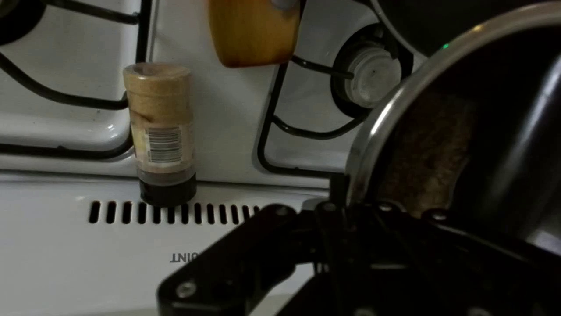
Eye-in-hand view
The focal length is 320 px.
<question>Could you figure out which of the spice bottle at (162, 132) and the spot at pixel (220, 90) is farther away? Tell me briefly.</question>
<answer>The spot at pixel (220, 90) sits farther back.</answer>
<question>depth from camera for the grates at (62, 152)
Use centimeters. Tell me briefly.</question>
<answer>About 24.8 cm.</answer>
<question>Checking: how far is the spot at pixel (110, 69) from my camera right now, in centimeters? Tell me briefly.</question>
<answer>Its depth is about 24.9 cm.</answer>
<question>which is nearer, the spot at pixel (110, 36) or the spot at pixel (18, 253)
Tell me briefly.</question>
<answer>The spot at pixel (18, 253) sits closer.</answer>
